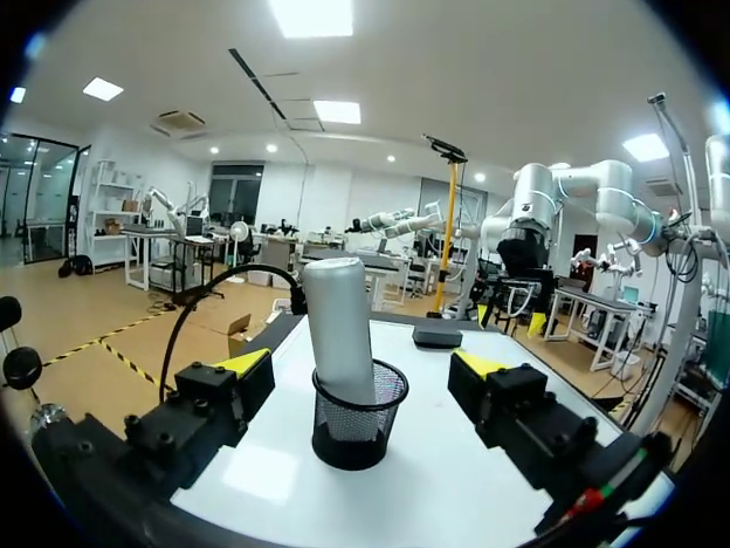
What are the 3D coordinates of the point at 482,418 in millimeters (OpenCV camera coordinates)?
(43, 53, 72)

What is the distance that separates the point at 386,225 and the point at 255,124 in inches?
122.11

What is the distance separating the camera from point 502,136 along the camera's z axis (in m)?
2.598

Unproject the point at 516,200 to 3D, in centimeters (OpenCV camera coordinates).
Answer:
(31.1, -14.8, 42.2)

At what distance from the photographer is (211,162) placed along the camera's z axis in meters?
4.878

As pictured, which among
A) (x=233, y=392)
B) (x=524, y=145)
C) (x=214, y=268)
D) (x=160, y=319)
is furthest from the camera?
(x=214, y=268)

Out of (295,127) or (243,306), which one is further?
(295,127)

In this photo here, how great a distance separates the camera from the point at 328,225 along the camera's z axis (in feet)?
16.375

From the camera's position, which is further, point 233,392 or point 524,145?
point 524,145

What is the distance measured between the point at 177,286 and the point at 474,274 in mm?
3249

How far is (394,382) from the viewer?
228 mm

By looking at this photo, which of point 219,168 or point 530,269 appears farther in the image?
point 219,168

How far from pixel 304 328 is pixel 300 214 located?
4801 mm

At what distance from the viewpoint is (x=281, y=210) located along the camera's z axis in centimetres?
496.1

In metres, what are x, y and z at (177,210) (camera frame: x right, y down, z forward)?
(-2.294, -0.762, 2.302)

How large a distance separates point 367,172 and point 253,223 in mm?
2713

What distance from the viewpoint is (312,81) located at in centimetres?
206.7

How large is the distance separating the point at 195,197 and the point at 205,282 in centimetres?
126.2

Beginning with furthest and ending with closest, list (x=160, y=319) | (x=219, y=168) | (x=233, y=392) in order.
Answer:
(x=219, y=168) → (x=160, y=319) → (x=233, y=392)

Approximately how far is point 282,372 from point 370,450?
7.77 inches

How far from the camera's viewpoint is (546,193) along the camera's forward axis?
0.379 meters

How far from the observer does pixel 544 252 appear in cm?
36.3

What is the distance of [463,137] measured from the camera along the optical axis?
299.4 cm
